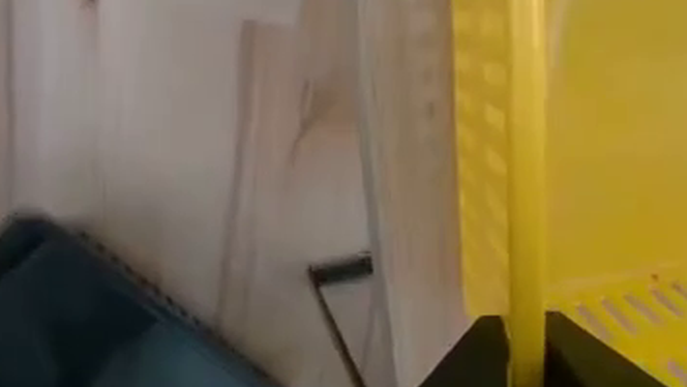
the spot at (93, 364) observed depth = 29.0 centimeters
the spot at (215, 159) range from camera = 27.8 centimeters
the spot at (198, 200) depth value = 28.2 centimeters
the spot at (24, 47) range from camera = 25.4 centimeters
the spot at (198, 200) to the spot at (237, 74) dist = 5.6 centimeters
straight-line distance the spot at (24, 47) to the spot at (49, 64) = 0.9 centimeters
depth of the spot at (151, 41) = 26.1 centimeters
